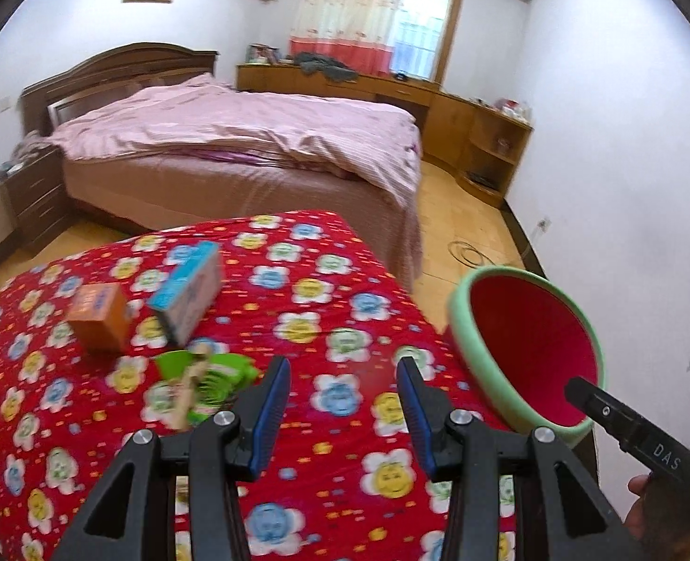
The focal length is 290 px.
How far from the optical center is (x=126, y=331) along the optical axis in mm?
203

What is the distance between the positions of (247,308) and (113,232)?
144.5 cm

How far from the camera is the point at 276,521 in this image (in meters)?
0.13

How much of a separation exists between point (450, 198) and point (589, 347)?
207.8 cm

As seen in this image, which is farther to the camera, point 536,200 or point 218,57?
point 218,57

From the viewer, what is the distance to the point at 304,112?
1.33m

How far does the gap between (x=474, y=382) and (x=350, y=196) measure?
2.156 feet

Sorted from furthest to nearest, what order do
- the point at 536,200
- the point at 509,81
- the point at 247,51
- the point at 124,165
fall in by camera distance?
1. the point at 247,51
2. the point at 509,81
3. the point at 536,200
4. the point at 124,165

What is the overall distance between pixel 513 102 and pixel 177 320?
113.05 inches

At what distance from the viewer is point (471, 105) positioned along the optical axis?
7.185 feet

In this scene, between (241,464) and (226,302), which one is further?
(226,302)

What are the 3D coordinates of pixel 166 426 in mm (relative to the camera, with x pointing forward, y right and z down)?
(159, -129, 104)

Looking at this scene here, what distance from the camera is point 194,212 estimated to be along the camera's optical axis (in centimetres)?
91.8

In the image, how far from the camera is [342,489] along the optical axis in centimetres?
15.2

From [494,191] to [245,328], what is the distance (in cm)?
259.4

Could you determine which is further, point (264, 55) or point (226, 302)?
point (264, 55)

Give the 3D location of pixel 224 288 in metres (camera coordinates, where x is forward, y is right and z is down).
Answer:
(0.274, -0.122, 0.007)

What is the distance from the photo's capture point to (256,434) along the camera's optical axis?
0.07m

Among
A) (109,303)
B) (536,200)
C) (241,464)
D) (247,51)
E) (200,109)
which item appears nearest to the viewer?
(241,464)

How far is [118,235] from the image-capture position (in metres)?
1.12

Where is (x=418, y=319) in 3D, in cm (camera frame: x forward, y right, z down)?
(28.5, 7.5, 3.9)

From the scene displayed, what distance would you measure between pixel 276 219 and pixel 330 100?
6.385ft

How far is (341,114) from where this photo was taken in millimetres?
1402
